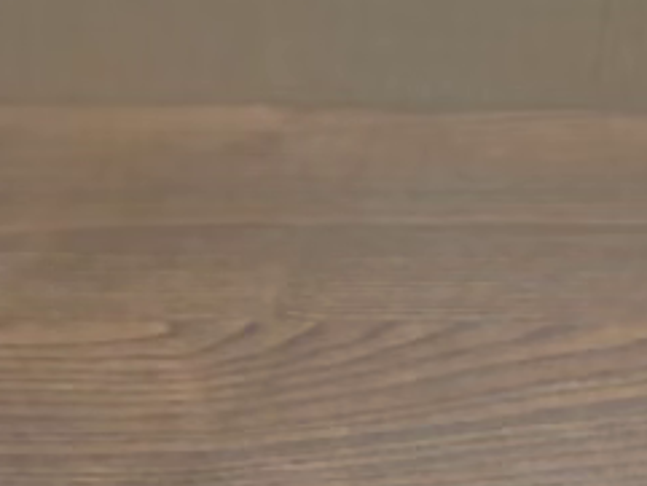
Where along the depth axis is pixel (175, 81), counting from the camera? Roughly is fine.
61 cm.
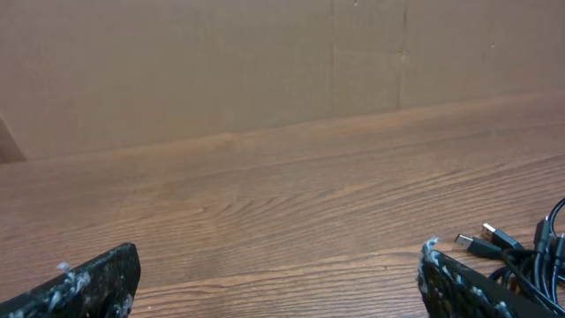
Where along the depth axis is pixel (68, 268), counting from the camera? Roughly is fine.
33 cm.
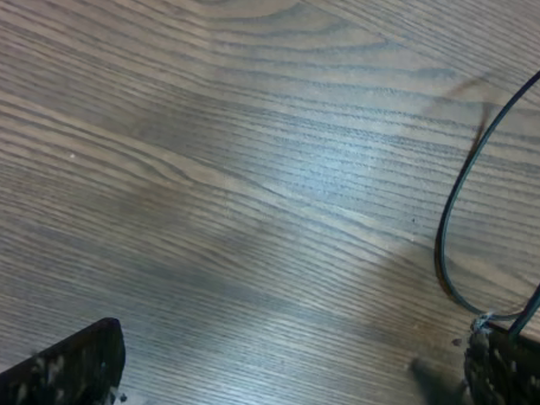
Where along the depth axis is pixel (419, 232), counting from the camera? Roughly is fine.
27 cm.
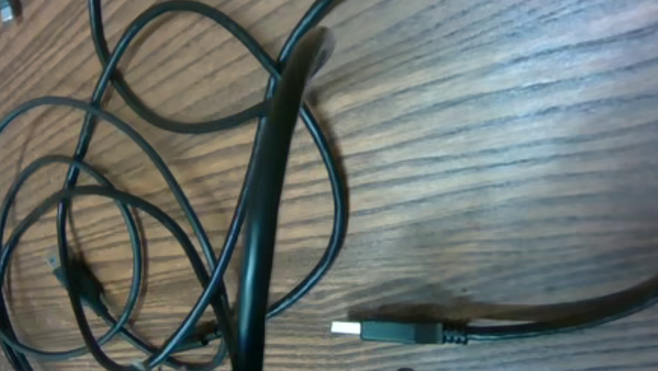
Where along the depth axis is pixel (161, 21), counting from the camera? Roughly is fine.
22 cm.
